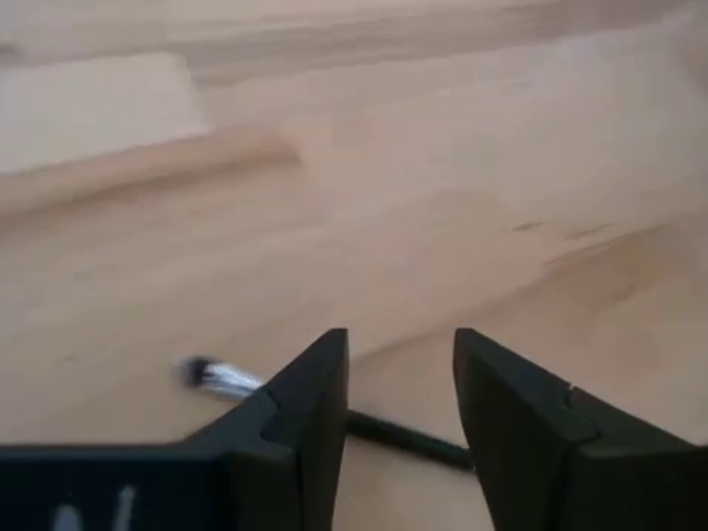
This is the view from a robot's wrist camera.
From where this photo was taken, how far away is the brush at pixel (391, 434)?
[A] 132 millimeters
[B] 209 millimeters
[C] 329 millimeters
A
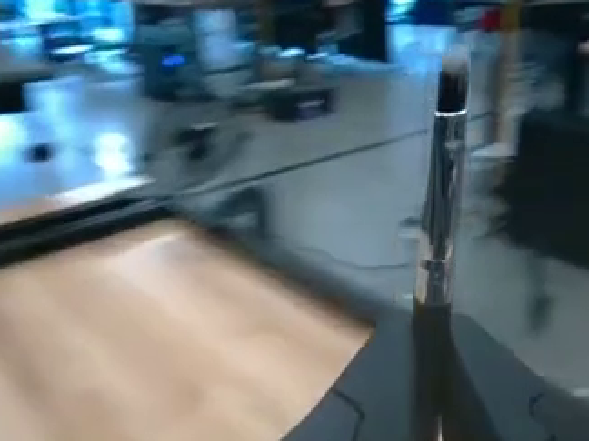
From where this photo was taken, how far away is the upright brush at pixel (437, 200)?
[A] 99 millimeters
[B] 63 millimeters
A
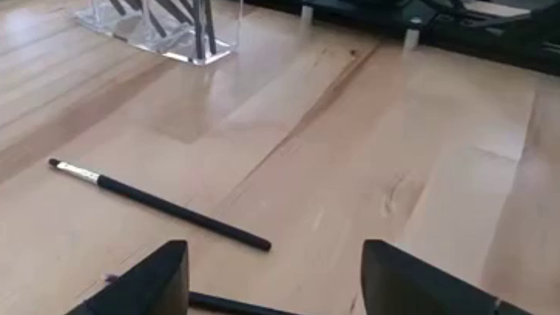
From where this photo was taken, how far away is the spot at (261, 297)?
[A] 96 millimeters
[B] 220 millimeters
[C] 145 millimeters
B
